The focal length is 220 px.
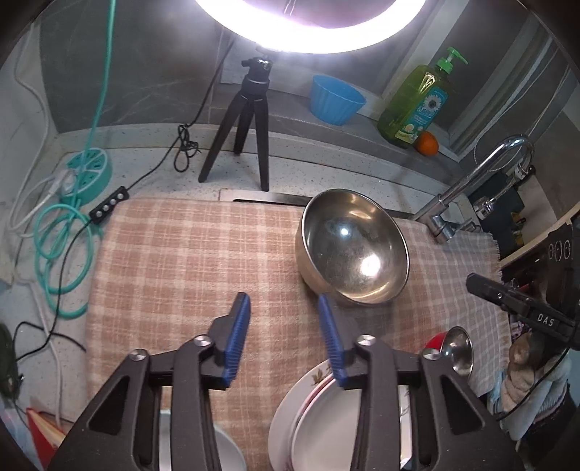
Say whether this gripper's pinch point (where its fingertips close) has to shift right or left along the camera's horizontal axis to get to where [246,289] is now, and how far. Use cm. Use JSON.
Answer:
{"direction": "left", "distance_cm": 4.4}

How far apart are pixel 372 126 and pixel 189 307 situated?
50.8 centimetres

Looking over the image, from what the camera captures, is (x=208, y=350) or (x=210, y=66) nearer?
(x=208, y=350)

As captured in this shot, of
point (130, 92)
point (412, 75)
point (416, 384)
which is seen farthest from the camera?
point (412, 75)

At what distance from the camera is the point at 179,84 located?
0.258m

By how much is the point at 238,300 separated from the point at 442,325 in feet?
1.252

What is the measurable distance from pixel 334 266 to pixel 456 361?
280 millimetres

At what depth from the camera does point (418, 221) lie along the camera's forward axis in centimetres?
41.2

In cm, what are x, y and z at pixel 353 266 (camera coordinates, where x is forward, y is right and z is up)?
(27.0, 8.4, -3.3)

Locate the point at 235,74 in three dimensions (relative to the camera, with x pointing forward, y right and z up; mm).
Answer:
(348, -101, 333)

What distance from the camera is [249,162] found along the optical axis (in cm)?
38.5

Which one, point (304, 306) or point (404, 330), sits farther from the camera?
point (404, 330)

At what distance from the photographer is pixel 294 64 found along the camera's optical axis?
353 millimetres

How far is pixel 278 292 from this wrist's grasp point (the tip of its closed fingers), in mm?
126

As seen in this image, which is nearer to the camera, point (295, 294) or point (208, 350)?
point (208, 350)

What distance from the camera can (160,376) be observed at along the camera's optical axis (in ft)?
0.199

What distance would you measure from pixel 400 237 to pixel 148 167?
407 mm

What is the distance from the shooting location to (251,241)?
0.276 m

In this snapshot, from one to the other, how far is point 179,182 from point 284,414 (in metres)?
0.347

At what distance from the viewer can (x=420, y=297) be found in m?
0.315

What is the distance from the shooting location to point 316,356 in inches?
9.08

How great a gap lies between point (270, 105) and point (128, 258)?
34.4 cm

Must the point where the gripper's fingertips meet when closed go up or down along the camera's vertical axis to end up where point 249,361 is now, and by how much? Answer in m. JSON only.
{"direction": "down", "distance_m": 0.093}

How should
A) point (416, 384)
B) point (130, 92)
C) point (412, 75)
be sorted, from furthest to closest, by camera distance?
point (412, 75), point (130, 92), point (416, 384)

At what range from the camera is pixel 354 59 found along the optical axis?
34.8cm

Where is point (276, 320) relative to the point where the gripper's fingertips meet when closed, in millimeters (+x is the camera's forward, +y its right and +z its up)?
(105, -10, -54)

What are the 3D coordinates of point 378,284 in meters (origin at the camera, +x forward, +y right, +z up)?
(0.254, 0.114, -0.054)
